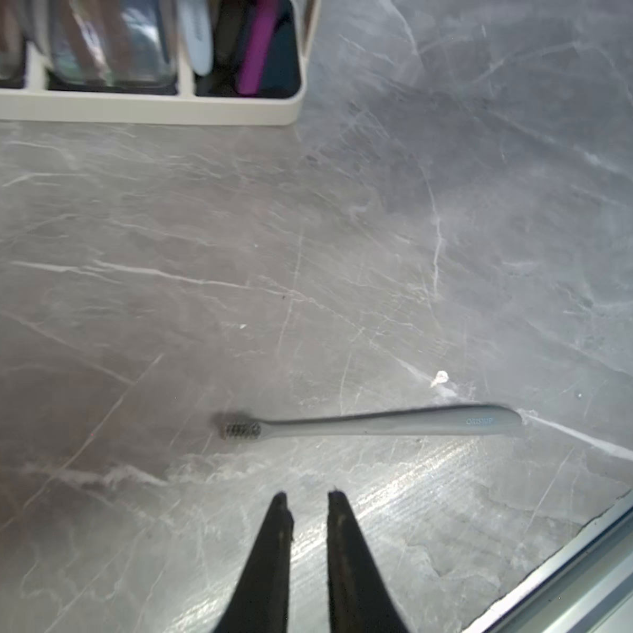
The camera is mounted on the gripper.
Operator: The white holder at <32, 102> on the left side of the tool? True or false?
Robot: True
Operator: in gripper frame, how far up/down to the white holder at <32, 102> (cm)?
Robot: In the tool frame, the vertical correction needed to align with the white holder at <32, 102> is 9.6 centimetres up.
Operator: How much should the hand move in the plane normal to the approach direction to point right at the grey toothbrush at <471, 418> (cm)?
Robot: The gripper should go 10.2 centimetres to the right and 7.1 centimetres down.
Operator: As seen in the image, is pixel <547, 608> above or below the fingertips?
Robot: In the image, pixel <547, 608> is below the fingertips.
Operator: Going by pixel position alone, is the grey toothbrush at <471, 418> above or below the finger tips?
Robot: In the shot, the grey toothbrush at <471, 418> is above the finger tips.
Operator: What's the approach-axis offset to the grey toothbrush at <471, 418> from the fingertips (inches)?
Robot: About 4.3 inches.
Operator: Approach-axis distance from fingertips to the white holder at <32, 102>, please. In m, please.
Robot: Estimated 0.156 metres.
